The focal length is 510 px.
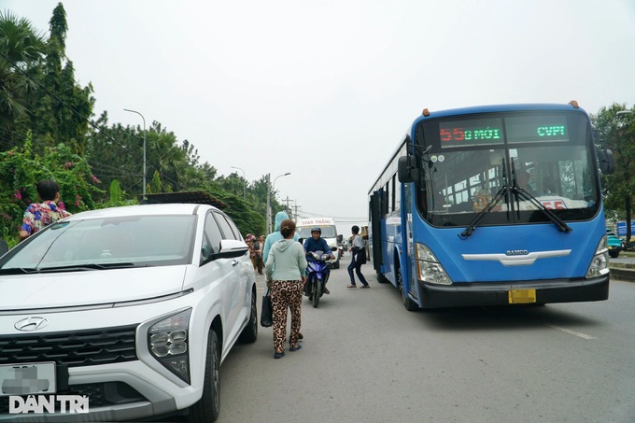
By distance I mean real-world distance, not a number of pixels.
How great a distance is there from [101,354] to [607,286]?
633 centimetres

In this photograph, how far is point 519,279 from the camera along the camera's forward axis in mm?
6688

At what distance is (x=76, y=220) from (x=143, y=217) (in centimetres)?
66

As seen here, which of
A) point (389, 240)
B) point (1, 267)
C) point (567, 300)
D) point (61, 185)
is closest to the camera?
point (1, 267)

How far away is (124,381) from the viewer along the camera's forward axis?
120 inches

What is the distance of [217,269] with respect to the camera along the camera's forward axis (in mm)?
4477

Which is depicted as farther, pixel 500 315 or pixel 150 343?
pixel 500 315

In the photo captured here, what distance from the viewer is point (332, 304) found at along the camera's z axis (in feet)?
35.4

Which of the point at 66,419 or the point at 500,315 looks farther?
the point at 500,315

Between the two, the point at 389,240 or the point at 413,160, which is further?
the point at 389,240

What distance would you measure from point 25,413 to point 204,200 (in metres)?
16.6

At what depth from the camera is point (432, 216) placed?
6988 millimetres

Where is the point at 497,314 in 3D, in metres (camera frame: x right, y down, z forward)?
(2.91, 1.66, 8.27)

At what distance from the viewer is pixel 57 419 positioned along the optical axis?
9.73ft

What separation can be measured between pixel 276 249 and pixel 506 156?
11.2ft

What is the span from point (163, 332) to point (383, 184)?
966cm

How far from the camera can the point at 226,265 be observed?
195 inches

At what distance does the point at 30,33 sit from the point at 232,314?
17.0 metres

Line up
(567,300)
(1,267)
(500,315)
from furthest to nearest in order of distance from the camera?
1. (500,315)
2. (567,300)
3. (1,267)

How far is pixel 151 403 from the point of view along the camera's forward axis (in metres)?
3.09

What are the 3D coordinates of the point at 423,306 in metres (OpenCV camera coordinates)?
(1.45, 1.30, 7.00)

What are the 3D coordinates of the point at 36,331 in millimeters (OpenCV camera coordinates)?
(-1646, 707, 3000)

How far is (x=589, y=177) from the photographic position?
700 centimetres
